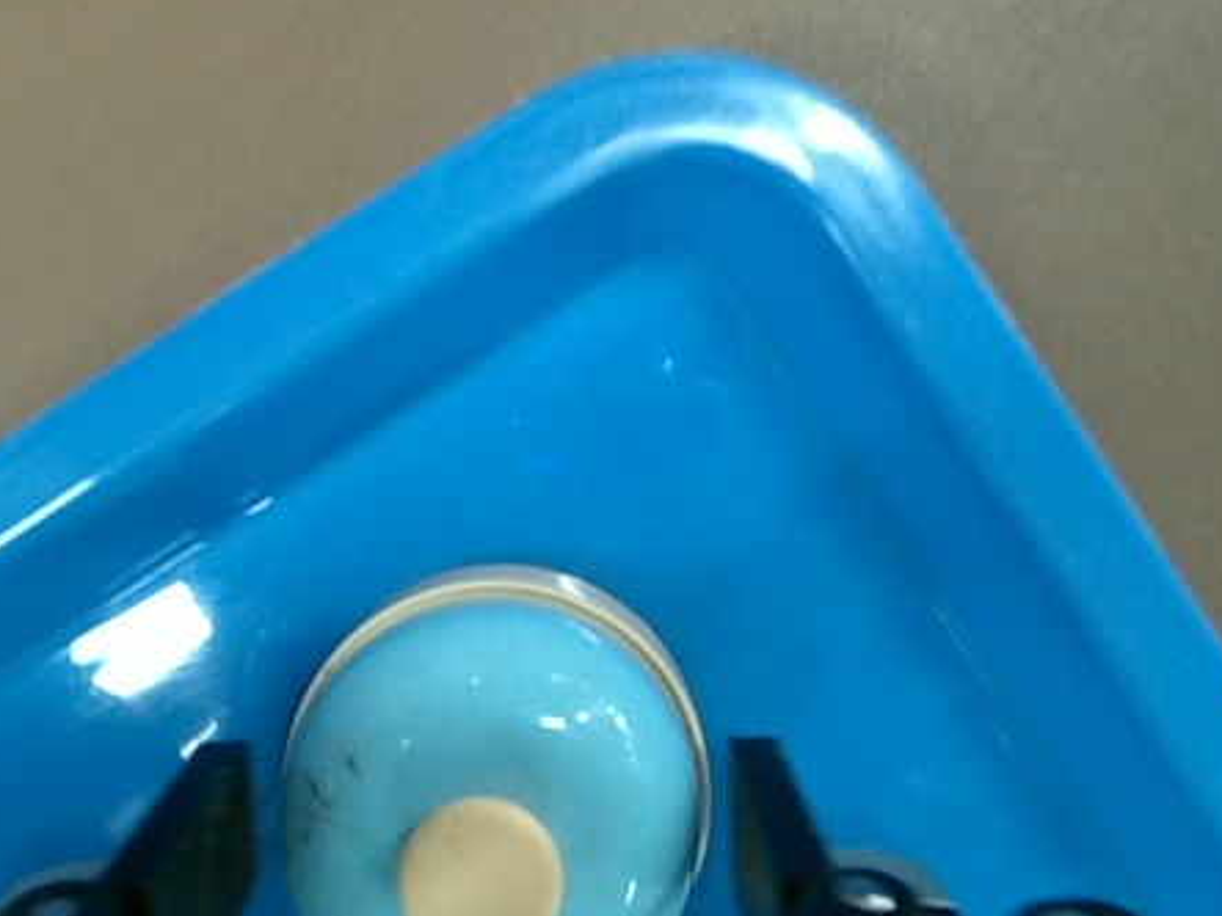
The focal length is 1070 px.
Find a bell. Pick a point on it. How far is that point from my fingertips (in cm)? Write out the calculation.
Where the fingertips would meet: at (487, 779), depth ~ 16.4 cm
Bell: at (492, 801), depth ~ 13.1 cm
Ahead = object depth - fingertip depth = 13.1 - 16.4 = -3.3 cm
Right of the fingertips ~ 0.3 cm
Down from the fingertips ~ -0.9 cm
Total distance = sqrt(ahead**2 + right**2 + down**2) = sqrt((-3.3)**2 + 0.3**2 + (-0.9)**2) = 3.4 cm
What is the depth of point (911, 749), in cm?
16.8
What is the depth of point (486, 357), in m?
0.172
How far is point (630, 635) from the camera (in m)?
0.155
